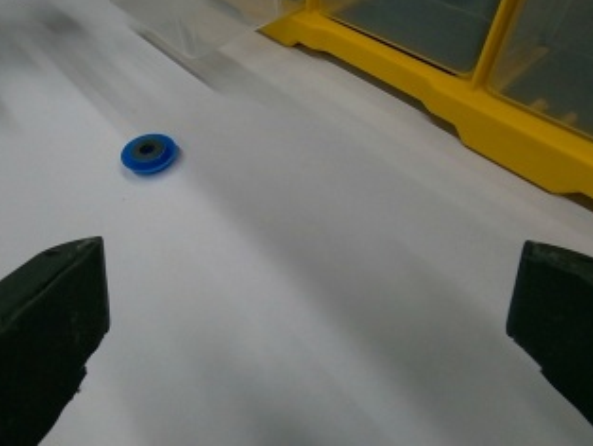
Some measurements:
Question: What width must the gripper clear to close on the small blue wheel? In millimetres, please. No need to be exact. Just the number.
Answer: 26

